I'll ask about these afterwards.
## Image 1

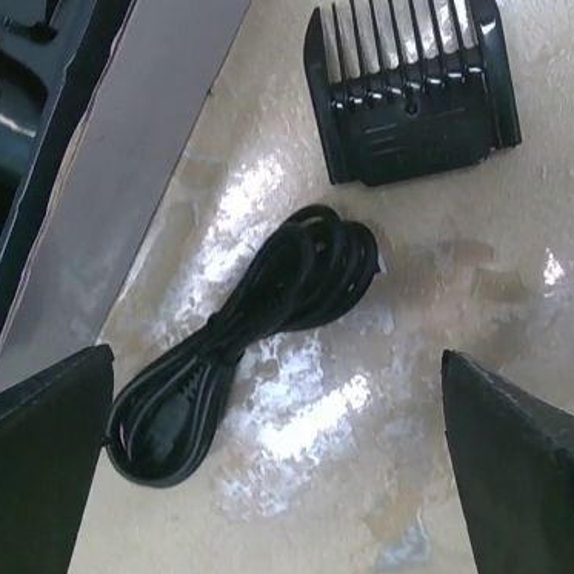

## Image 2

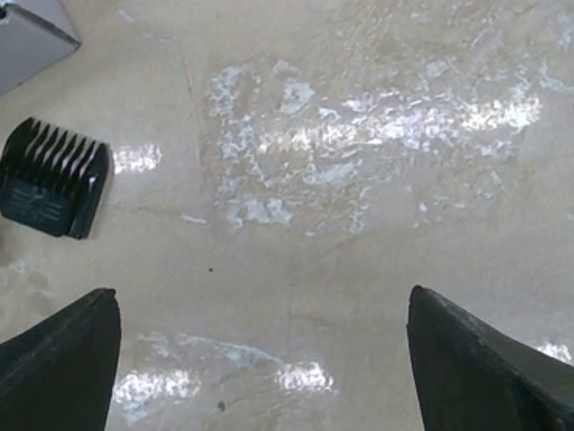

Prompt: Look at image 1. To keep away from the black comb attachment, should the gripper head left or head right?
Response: Left.

